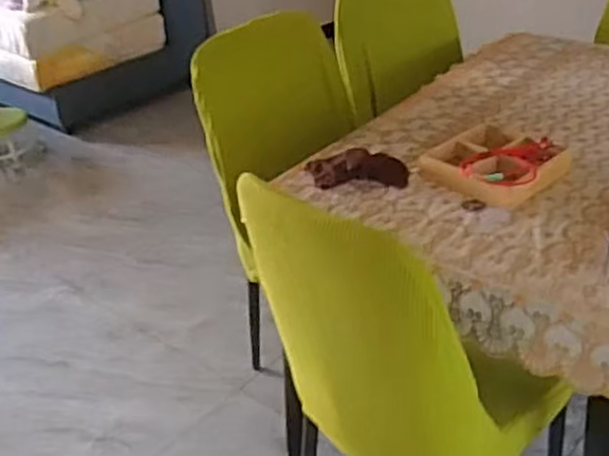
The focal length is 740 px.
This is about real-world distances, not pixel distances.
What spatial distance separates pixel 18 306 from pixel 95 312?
0.892 ft

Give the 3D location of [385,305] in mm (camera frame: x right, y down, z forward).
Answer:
(112, 106, 1009)

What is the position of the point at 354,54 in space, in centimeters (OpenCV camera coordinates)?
(14.6, -49.5, 209.3)

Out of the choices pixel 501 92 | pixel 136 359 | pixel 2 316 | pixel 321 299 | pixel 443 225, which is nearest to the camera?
pixel 321 299

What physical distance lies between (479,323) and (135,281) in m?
1.597

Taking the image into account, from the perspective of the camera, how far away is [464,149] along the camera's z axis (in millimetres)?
1430

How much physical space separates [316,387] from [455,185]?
44.7 centimetres

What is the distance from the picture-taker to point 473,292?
3.738ft

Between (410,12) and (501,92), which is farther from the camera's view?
(410,12)

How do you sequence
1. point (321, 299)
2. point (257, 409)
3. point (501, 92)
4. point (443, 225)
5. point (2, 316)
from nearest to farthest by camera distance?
point (321, 299), point (443, 225), point (501, 92), point (257, 409), point (2, 316)

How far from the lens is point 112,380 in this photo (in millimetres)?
2109

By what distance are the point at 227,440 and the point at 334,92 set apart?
92.6 cm

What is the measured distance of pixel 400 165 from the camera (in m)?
1.414

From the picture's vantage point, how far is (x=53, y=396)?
6.887 feet

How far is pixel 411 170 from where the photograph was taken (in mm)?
1402

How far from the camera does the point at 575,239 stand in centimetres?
118.8

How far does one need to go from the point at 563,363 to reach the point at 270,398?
1028 millimetres

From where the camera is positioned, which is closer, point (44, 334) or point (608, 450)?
point (608, 450)

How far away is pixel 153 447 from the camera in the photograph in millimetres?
1878

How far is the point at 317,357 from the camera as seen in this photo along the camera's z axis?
1227mm

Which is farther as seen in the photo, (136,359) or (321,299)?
(136,359)

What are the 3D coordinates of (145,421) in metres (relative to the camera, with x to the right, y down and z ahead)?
(-0.408, 0.502, 1.955)

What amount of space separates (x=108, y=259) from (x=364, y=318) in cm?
178.5
